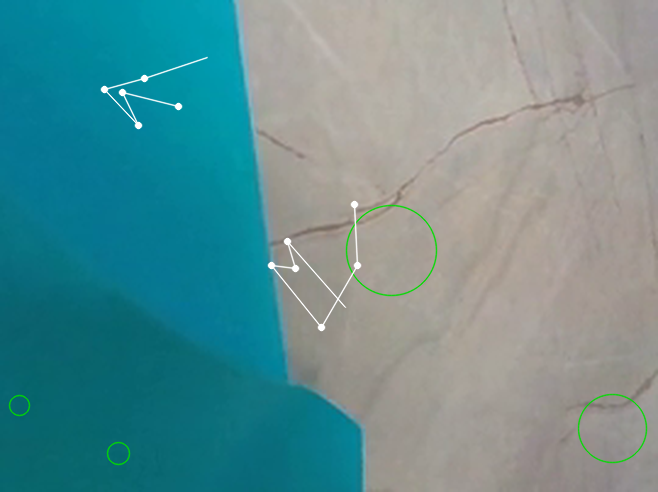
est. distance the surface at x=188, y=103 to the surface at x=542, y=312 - 0.067 metres
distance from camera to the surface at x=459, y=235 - 0.117 metres
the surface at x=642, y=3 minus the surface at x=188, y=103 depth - 0.054 metres
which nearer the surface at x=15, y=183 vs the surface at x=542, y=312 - the surface at x=15, y=183
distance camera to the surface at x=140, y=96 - 0.081 metres
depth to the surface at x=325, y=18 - 0.096 metres
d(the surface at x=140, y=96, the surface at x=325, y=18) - 0.024 metres
